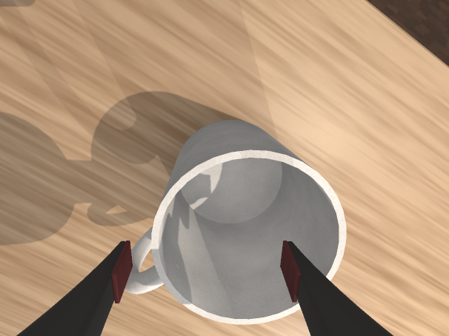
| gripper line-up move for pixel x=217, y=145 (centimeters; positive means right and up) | +0.5, +5.2 |
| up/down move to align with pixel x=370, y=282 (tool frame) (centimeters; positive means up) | -8.9 |
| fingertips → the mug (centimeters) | 7.5 |
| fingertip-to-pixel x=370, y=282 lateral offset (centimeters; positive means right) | +13.6 |
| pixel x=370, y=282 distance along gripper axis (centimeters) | 7.1 |
